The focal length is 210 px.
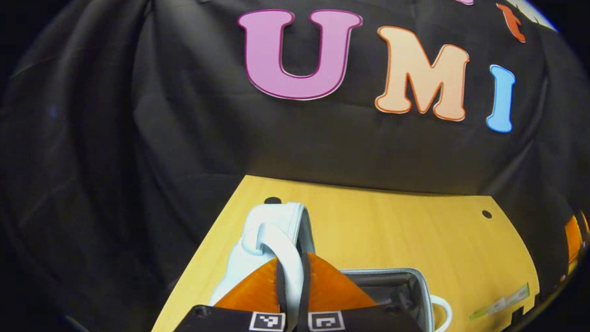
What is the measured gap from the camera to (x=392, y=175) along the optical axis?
25.94 inches

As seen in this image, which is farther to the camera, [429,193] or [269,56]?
[429,193]

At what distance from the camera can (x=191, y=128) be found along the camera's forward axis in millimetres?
660

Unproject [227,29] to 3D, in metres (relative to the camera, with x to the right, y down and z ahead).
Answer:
(-0.193, -0.439, 0.446)

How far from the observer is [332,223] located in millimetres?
565

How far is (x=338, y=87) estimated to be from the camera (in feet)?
1.670

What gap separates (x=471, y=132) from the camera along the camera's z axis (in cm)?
51.7

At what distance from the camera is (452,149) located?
56.2 cm

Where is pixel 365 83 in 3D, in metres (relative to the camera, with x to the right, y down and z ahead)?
(0.190, -0.254, 0.501)

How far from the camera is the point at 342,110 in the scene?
555 mm

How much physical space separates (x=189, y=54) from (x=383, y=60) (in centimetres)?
56.4

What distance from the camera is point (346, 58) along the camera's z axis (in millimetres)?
455

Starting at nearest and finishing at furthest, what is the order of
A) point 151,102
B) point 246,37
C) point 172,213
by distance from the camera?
point 246,37 < point 151,102 < point 172,213

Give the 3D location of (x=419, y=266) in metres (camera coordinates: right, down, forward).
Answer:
(0.320, 0.291, 0.406)

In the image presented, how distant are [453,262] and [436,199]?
321 millimetres

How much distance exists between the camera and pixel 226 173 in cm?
76.8

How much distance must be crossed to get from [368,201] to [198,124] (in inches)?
25.54

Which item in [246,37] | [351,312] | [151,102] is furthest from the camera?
[151,102]

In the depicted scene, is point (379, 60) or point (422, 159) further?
point (422, 159)

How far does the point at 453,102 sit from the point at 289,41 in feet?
1.746

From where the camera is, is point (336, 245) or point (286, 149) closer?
point (336, 245)

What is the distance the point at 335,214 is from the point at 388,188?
0.805ft

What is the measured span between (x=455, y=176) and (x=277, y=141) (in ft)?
2.230
